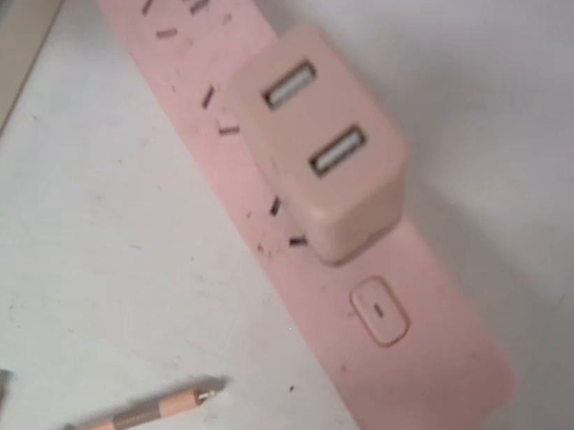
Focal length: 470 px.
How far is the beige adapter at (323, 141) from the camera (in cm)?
9.5
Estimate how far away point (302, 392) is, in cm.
16.4
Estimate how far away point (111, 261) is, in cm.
18.5
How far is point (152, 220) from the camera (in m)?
0.18
